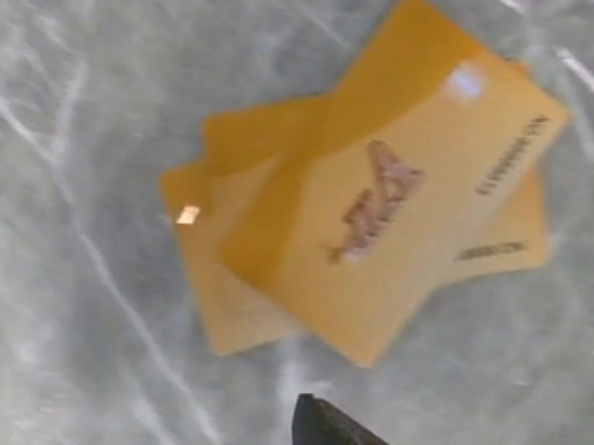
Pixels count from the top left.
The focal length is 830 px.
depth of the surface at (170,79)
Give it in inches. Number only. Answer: 8.9
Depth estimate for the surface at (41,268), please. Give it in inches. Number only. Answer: 8.9
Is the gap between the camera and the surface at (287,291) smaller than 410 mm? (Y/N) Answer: Y.
